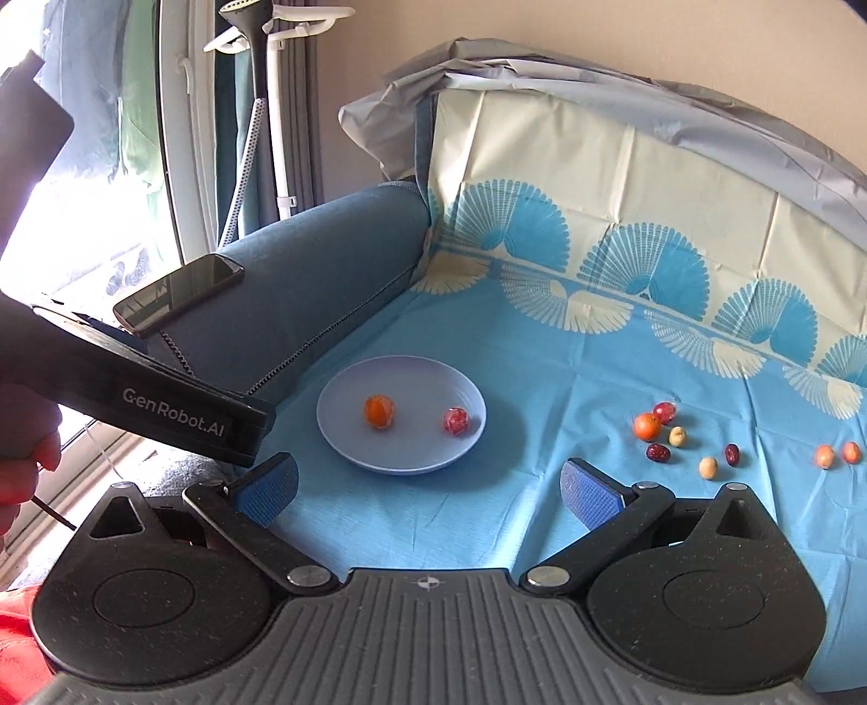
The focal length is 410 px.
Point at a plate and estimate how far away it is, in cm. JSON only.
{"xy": [401, 461], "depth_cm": 43.0}
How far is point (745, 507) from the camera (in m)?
0.07
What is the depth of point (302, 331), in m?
0.52
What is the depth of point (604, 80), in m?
0.59
